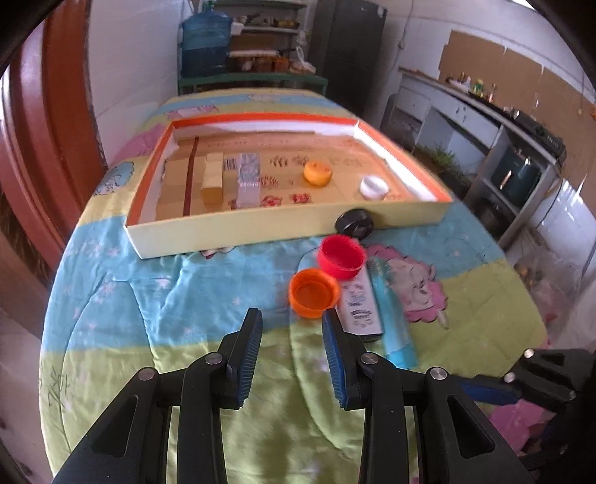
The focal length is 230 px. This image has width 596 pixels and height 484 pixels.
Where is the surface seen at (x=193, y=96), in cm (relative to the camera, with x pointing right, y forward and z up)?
(-29.3, 50.8, 46.3)

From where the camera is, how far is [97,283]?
12.3 centimetres

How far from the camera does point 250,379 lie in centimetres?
8.2

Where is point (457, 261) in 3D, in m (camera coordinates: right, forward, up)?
(0.165, 0.189, -0.006)

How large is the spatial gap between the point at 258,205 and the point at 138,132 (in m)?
0.362

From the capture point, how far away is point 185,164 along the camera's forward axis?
21.8cm

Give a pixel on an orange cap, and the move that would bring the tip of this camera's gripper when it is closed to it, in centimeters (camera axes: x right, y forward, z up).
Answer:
[314, 293], offset (1.3, 1.1, 1.1)

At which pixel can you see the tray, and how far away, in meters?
(261,235), 0.161 meters

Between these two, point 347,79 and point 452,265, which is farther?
point 347,79

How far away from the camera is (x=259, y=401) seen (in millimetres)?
100

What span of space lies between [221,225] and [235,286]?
40 millimetres

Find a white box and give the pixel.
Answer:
(360, 305)

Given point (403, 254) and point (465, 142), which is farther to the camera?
point (465, 142)

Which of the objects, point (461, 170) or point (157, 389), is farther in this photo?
point (461, 170)

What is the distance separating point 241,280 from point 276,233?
1.67 inches

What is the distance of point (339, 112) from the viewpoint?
48.1cm

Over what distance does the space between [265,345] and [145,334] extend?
0.074m

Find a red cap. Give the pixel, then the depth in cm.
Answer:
[342, 257], 14.9 cm

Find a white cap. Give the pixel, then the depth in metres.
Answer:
(373, 187), 0.226 metres

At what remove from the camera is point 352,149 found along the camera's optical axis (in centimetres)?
30.1

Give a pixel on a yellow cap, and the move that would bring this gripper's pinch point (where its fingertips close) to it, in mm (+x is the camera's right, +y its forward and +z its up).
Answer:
(317,172), offset (24, 88, 117)

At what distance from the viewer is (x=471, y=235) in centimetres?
22.3

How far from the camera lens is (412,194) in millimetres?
252
